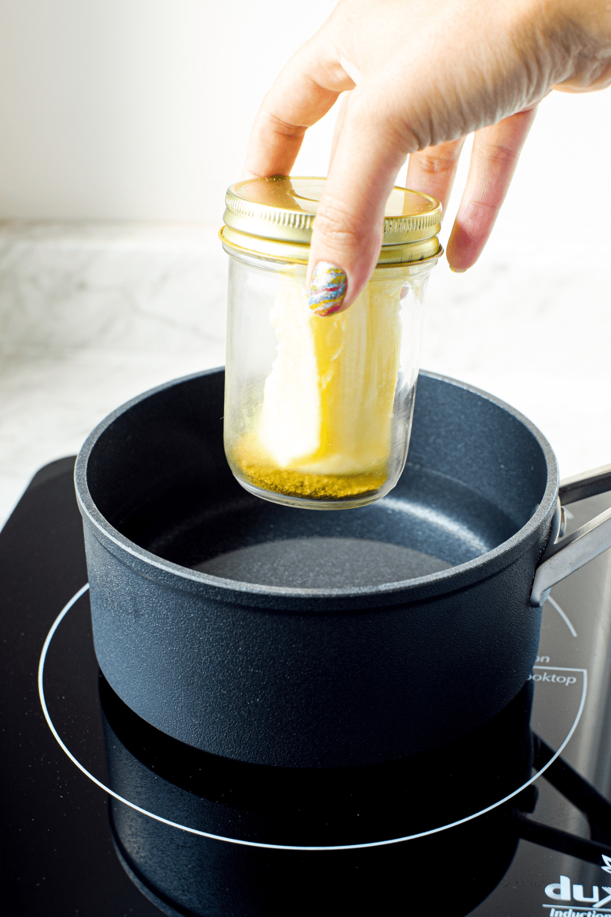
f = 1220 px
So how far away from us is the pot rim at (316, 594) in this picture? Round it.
39cm.
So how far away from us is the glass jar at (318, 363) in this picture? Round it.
43cm.
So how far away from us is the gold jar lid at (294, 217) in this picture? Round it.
40cm.
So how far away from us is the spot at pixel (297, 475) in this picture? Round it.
45cm.
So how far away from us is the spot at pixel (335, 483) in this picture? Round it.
45cm.
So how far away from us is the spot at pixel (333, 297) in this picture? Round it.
39cm.
